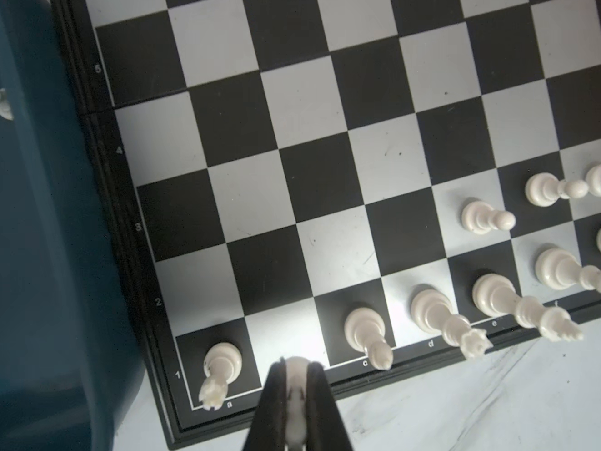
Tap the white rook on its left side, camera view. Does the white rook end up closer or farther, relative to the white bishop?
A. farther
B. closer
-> B
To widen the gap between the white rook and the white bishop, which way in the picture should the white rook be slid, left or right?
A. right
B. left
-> B
